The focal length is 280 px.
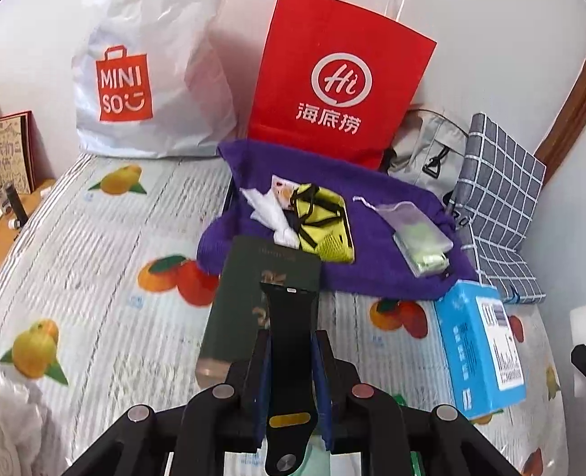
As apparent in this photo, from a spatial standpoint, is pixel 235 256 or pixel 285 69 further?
pixel 285 69

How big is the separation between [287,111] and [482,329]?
1.261ft

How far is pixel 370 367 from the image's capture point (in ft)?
0.802

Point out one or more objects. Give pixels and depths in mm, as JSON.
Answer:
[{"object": "black watch strap", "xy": [289, 361], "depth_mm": 106}, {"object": "purple tray", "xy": [386, 279], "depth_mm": 281}]

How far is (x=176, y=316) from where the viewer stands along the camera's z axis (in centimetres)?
22.9

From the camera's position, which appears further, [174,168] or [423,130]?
[423,130]

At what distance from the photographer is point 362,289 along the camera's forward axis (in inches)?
11.30

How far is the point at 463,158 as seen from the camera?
411mm

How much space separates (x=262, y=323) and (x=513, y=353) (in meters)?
0.293

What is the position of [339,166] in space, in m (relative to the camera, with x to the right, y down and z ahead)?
(0.071, -0.111, 0.415)

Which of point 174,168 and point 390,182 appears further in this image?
point 390,182

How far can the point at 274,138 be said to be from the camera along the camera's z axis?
1.373 feet

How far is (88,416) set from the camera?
0.142 m

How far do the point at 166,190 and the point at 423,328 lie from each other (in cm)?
36.1

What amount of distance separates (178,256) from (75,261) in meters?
0.121

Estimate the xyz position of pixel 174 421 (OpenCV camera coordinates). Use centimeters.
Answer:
(-3.4, 5.0, 6.0)

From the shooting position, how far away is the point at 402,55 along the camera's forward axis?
308mm

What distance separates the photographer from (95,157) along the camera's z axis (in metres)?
0.341
